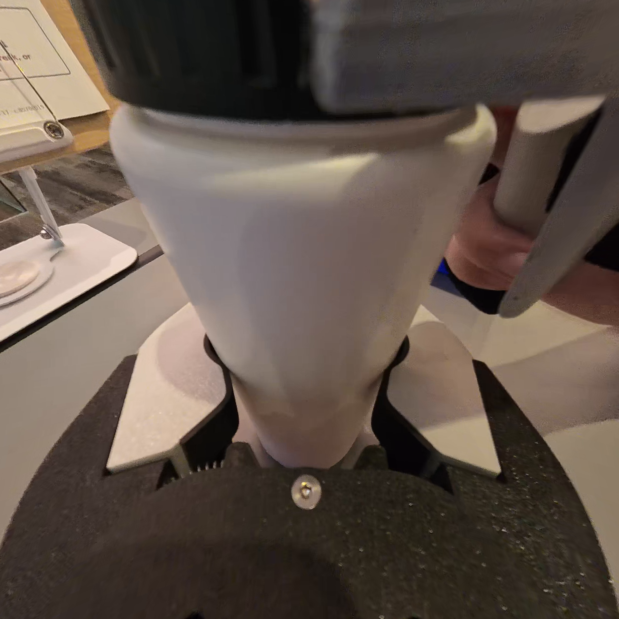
Question: camera distance: the surface at (x=219, y=558) less than the surface at (x=106, y=106)? Return a boolean.
Answer: true

Question: How far does the camera sit from the surface at (x=63, y=298), in cm? Reply in plain English.
Answer: 27.1 cm, roughly.

Question: What distance is the surface at (x=157, y=251) from the camera at, in cm? Reply in plain English.
Answer: Depth: 33.3 cm.

Question: Kindly provide the distance between the surface at (x=106, y=106) and the surface at (x=219, y=558). Measure in cm. Reply in plain English.
Answer: I get 34.1 cm.

Question: Camera distance of the surface at (x=235, y=347), in cm? Reply in plain English.
Answer: That's 6.9 cm.

